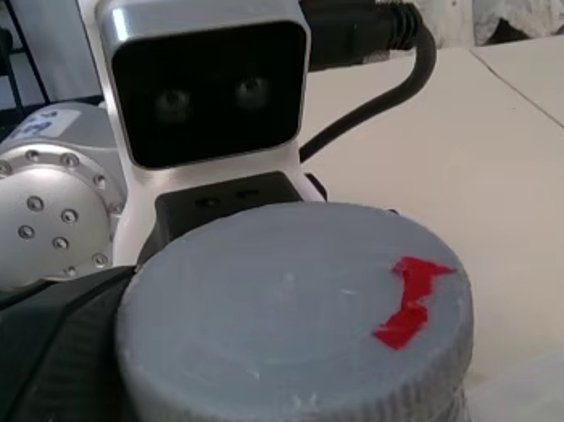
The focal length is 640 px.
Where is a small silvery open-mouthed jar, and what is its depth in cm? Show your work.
Pixel: (294, 339)
Edges: (141, 416), (466, 416)
Apparent size = 466 − 141 = 325 px
Real size ≈ 4.2 cm
Depth = focal length × real size / apparent size = 640 × 4.2 / 325 = 8.3 cm
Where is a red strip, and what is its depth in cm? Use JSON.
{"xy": [418, 274], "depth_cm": 8.5}
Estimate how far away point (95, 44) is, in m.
0.128
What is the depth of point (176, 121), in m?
0.142
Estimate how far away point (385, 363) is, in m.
0.072
